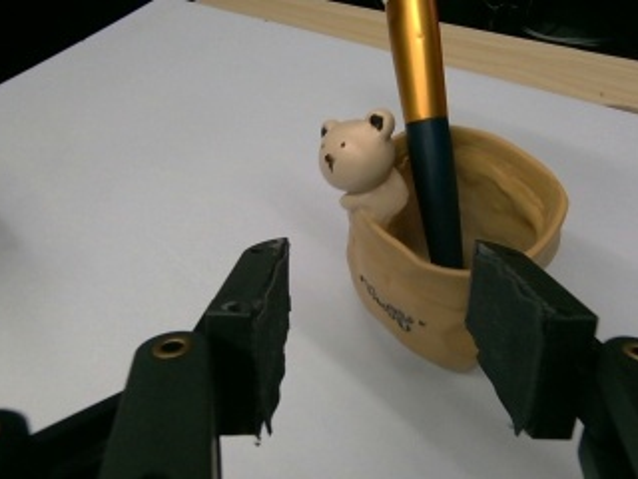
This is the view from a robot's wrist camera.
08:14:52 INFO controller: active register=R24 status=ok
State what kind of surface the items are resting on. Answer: A plain, pale white-grey tabletop
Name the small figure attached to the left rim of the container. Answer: It is a small cream-coloured bear figurine.
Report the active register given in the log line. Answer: The active register is R24.
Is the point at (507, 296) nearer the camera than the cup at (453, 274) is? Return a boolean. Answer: true
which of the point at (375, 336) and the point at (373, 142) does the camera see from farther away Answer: The point at (375, 336) is deeper.
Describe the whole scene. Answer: A tan container with a small bear figure on its rim sits on a pale surface, holding an object with a gold and dark teal handle. Two dark gripper fingers reach in from the bottom left and right. A strip of light wood runs along the far edge, with darkness beyond it.
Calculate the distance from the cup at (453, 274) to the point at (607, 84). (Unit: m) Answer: Best guess: 0.281m.
